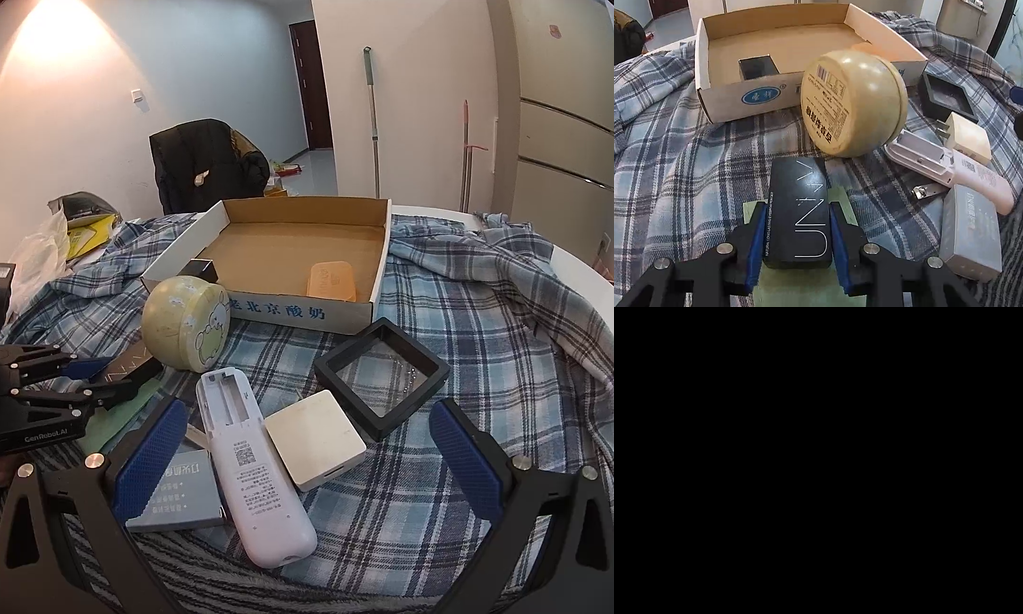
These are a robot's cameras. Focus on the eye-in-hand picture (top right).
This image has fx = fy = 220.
Q: need width of the black case seen at (799,214)
Options: 0.057 m | 0.032 m | 0.101 m
A: 0.032 m
Q: What depth would a depth sensor at the camera report for the black case seen at (799,214)?
Options: 0.349 m | 0.061 m | 0.196 m | 0.110 m
A: 0.110 m
Q: What depth does the camera see the box seen at (728,104) at?
Options: 0.161 m | 0.257 m | 0.411 m | 0.101 m
A: 0.161 m
